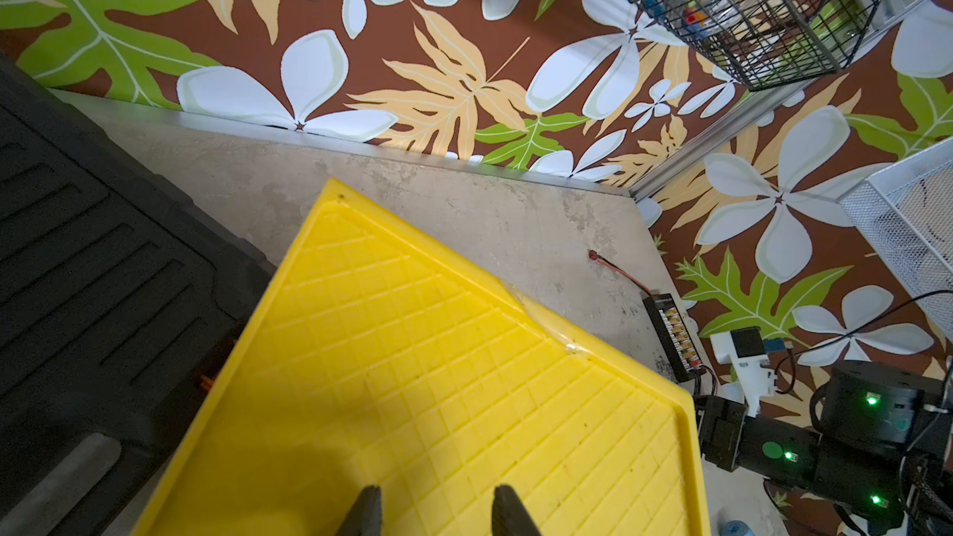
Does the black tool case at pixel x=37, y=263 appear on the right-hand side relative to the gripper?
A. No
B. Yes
A.
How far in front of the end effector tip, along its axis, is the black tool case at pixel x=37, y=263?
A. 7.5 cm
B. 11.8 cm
B.
